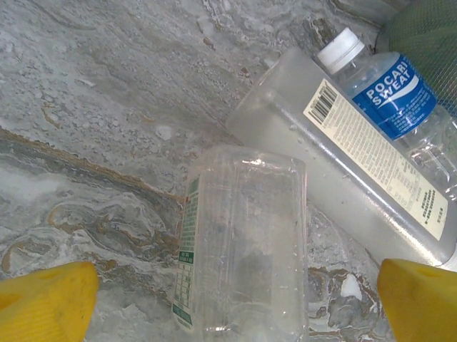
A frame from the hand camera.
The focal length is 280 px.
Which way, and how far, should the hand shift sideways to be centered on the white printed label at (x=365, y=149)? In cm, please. 7.8 cm to the right
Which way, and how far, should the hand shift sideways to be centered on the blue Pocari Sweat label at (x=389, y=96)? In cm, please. 11.1 cm to the right
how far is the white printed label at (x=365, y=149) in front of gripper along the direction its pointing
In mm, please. 89 mm
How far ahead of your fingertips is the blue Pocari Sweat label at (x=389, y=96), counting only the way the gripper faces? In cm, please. 13.6 cm
